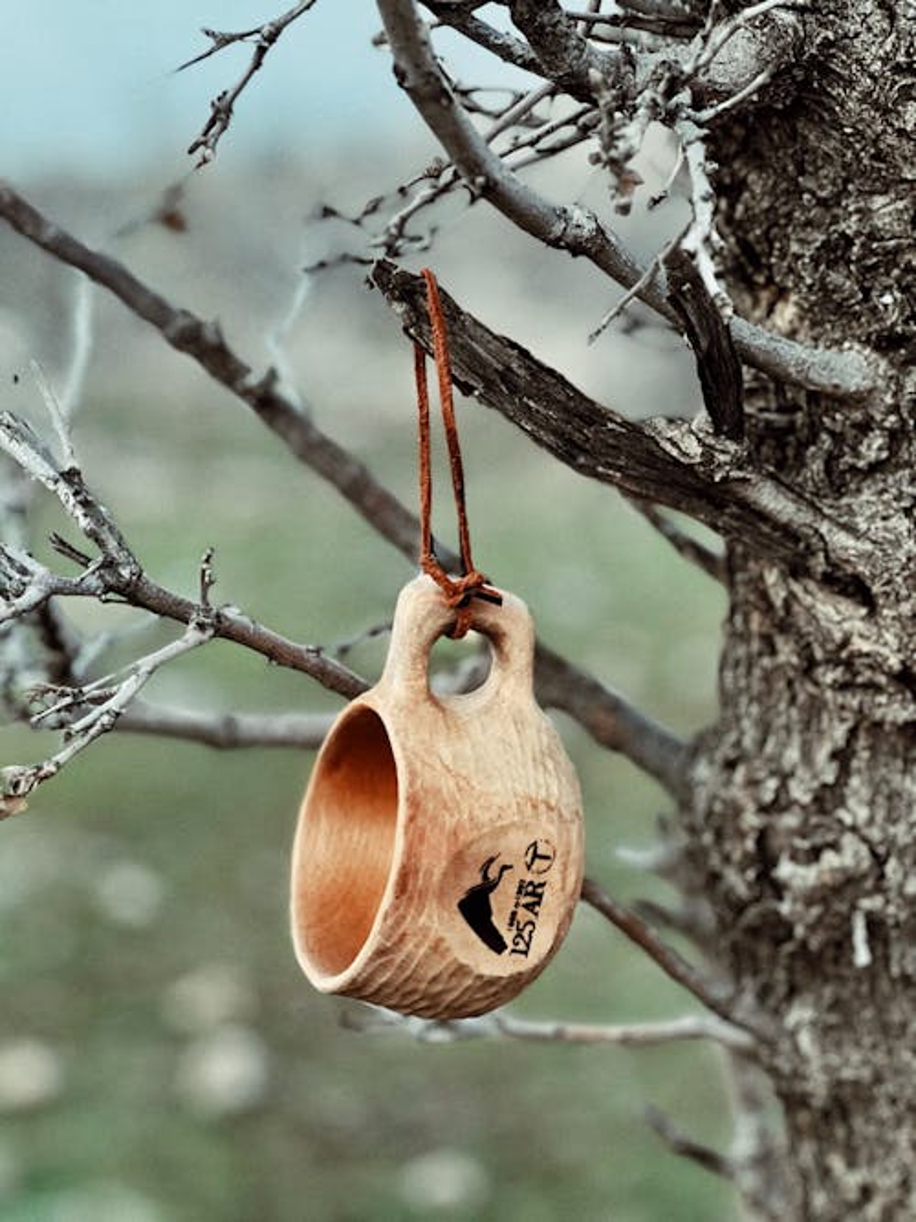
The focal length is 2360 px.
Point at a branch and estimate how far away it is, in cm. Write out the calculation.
Location: (629, 442)
Edge pixels: (372, 281), (860, 570)
Size in the image = sqrt((860 - 372)^2 + (570 - 281)^2) = 567 px
True size: about 14.6 cm
Distance from the camera = focal length * true size / size in the image = 2360 * 14.6 / 567 = 60.8 cm
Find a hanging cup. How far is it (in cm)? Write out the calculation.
Location: (438, 829)
Edge pixels: (409, 1012), (471, 601)
Size in the image = sqrt((471 - 409)^2 + (1012 - 601)^2) = 416 px
True size: about 10.7 cm
Distance from the camera = focal length * true size / size in the image = 2360 * 10.7 / 416 = 60.7 cm
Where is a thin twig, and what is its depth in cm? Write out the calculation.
Location: (554, 1030)
Edge pixels: (348, 1023), (752, 1041)
Size in the image = sqrt((752 - 348)^2 + (1041 - 1023)^2) = 404 px
True size: about 13.0 cm
Distance from the camera = focal length * true size / size in the image = 2360 * 13.0 / 404 = 75.9 cm
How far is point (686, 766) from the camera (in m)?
0.77
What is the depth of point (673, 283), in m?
0.57
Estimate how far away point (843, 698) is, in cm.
67.3
